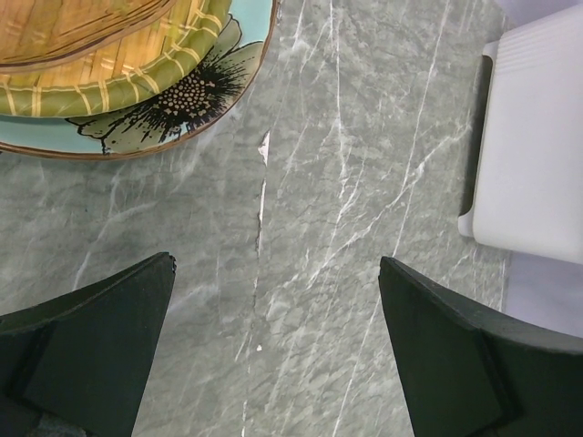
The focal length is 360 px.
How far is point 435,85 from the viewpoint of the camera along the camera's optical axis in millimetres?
434

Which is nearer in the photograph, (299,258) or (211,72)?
(211,72)

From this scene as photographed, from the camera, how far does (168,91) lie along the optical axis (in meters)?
0.170

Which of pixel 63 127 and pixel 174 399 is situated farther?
pixel 174 399

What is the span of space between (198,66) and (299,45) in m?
0.140

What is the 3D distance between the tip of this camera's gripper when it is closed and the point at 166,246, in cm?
11.3

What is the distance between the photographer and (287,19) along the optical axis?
0.919 ft

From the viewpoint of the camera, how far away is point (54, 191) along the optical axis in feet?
0.624

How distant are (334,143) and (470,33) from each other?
316 millimetres

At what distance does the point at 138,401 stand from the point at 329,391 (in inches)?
10.94

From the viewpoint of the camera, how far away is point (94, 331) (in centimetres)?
8.9

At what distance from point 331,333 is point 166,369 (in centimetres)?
16.5

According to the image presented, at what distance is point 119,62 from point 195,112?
0.125 feet

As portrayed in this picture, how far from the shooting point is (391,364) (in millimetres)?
428

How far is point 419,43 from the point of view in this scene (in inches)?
15.89

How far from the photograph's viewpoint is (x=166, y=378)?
242 millimetres

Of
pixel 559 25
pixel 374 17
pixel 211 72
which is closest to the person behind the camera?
pixel 211 72

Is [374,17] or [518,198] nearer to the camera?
[374,17]

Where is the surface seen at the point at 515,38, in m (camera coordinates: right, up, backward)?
(0.302, 0.245, -0.474)

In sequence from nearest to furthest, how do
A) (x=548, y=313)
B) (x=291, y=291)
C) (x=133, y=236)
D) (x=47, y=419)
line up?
(x=47, y=419) → (x=133, y=236) → (x=291, y=291) → (x=548, y=313)

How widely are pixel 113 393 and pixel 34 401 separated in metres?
0.033

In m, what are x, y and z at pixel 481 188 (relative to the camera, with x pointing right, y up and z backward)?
(0.259, 0.044, -0.479)

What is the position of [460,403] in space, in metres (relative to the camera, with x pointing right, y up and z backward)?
(0.038, -0.040, -0.078)

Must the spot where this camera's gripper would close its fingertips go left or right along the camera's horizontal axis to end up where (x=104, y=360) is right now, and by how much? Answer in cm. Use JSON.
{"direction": "left", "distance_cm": 4.4}

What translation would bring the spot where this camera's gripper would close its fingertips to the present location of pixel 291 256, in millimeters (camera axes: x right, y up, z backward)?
(7, -13, -157)

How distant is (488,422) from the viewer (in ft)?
0.230

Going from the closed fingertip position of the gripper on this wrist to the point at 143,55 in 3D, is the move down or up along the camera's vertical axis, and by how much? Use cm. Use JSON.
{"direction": "up", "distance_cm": 8.7}
